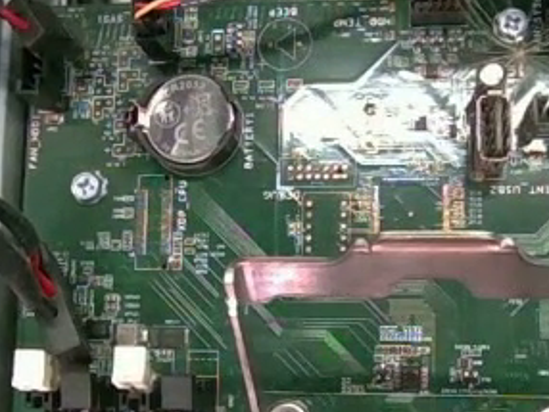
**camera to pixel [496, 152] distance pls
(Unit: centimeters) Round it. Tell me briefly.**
The distance between the lens and pixel [496, 152] is 15 centimeters.

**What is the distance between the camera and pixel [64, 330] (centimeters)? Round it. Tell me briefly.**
The distance between the lens and pixel [64, 330] is 15 centimeters.

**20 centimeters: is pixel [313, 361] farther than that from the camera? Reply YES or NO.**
NO.

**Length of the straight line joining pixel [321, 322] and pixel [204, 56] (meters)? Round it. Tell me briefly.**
The straight-line distance between pixel [321, 322] and pixel [204, 56] is 0.07 meters.

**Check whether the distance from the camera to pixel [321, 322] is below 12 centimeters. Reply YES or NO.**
NO.

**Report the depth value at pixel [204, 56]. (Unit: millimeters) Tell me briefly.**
Pixel [204, 56] lies at roughly 179 millimeters from the camera.

